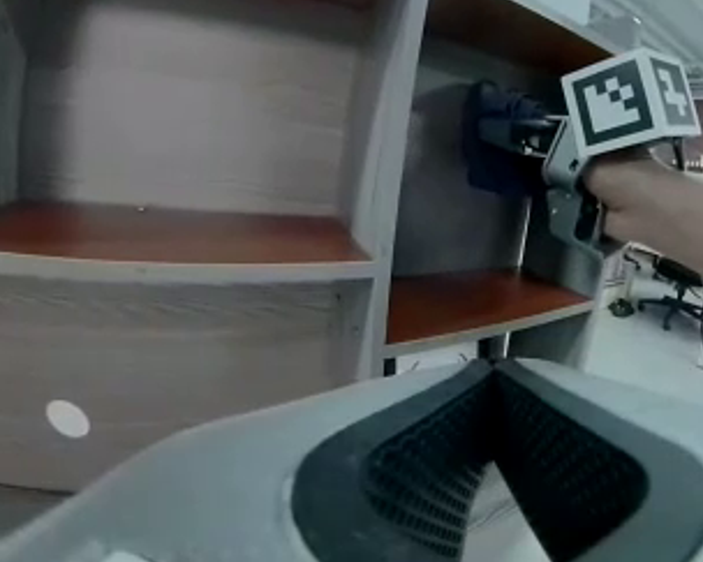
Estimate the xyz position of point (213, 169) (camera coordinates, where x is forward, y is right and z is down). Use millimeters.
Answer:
(316, -126, -91)

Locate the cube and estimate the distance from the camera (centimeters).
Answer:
(632, 98), 14.9 centimeters

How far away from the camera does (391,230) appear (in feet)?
0.770

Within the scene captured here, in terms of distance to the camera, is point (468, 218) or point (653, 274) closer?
point (468, 218)

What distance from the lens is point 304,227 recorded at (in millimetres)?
308

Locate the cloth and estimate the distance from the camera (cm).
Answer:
(486, 160), 31.8 cm

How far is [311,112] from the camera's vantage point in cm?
31.2

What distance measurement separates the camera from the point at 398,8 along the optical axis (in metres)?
0.193

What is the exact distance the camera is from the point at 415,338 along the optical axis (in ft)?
0.901

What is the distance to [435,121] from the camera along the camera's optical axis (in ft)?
1.145

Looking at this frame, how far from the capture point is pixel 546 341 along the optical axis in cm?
41.0

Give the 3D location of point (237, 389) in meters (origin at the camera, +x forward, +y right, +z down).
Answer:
(0.405, -0.124, 0.116)

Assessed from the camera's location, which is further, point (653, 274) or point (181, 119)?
point (653, 274)

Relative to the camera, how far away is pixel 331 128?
1.052ft

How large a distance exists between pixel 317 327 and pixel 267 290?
0.068 m

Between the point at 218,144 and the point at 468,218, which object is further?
the point at 468,218

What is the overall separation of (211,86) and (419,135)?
0.208 m

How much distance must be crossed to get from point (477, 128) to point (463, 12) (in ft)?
0.386

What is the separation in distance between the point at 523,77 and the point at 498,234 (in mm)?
211
